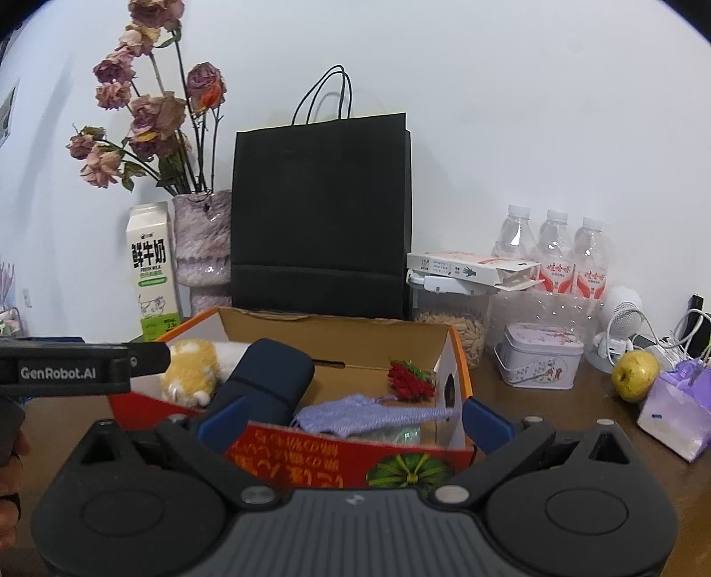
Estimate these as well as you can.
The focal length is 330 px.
Please tell me whether the point at <551, 80> or the point at <278, 476> is farther from the camera.
=> The point at <551, 80>.
What's the camera's distance to the point at <316, 386>, in cm? A rough figure will do.
=> 39 centimetres.
Say the depth of the point at <502, 439>. (in cm) A rough figure will do.
=> 10 centimetres.
Give the depth of the point at <623, 333> relative to the camera. (in cm) A rough figure will do.
=> 39 centimetres.
